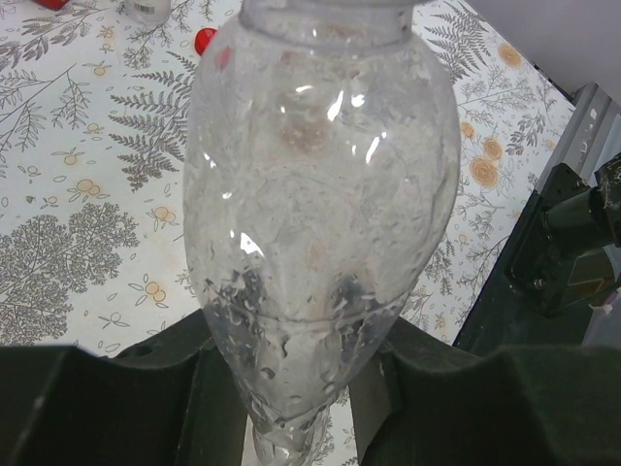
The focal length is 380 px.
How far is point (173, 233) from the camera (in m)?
0.302
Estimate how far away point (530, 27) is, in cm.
55.9
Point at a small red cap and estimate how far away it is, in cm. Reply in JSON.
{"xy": [204, 38], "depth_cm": 35.6}
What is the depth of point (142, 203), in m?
0.301
